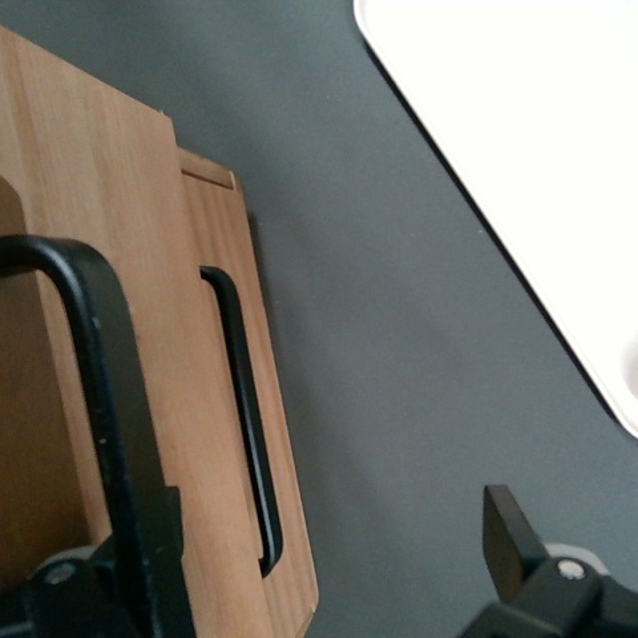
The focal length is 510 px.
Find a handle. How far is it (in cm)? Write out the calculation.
Position in the image: (213, 275)
Edge pixels: (216, 268), (276, 563)
Apparent size = √((276 − 216)² + (563 − 268)²) = 301 px
Physical size ≈ 15.9 cm
Distance from the camera = focal length × physical size ÷ apparent size = 510 × 15.9 ÷ 301 = 26.9 cm
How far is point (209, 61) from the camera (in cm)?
38.6
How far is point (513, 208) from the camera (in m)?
0.35
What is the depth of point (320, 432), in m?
0.40
